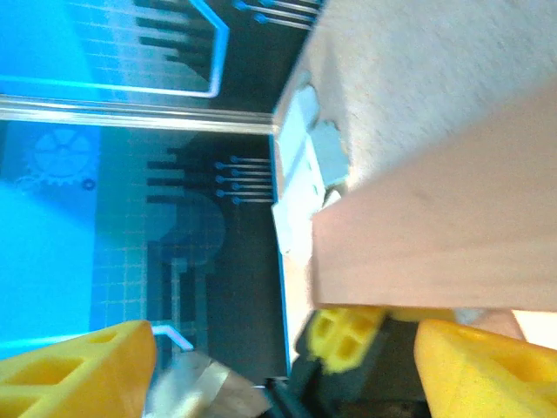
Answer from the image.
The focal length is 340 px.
Is the box at (x=435, y=226) nearer the camera than the point at (x=16, y=197) is?
Answer: Yes
Is the point at (x=57, y=333) nearer the camera than the point at (x=273, y=119) is?
Answer: Yes
Is the point at (x=457, y=144) nearer the camera than the point at (x=219, y=389) is?
Answer: Yes
Is the point at (x=201, y=219) nearer the camera than the point at (x=458, y=160) is?
Answer: No
Report the point-to-point distance between the point at (x=201, y=219) and the box at (x=435, y=226).
Answer: 76.0 centimeters
I want to know how far the point at (x=273, y=119) is from the point at (x=57, y=333).
Answer: 66.8 centimeters
